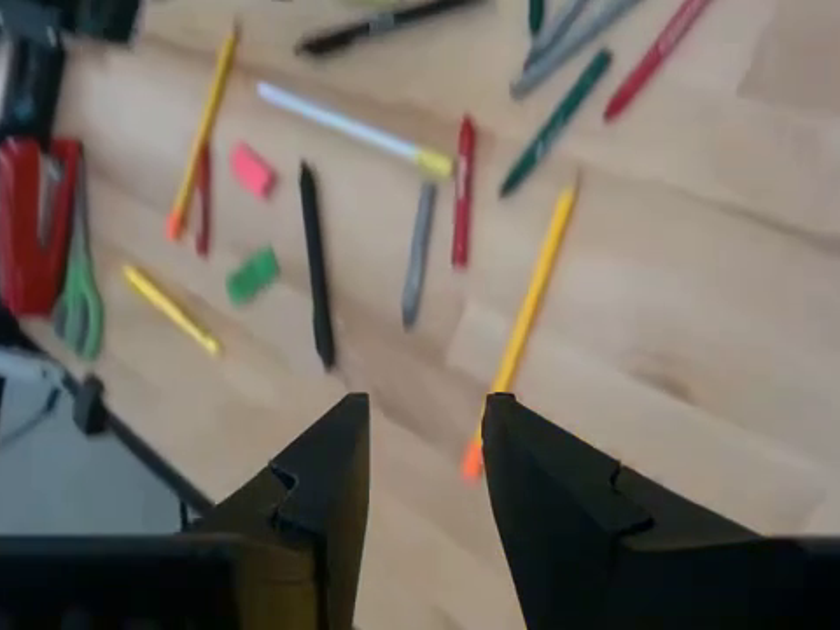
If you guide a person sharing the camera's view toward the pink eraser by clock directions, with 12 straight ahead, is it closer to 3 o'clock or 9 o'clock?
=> 9 o'clock
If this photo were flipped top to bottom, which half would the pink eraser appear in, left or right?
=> left
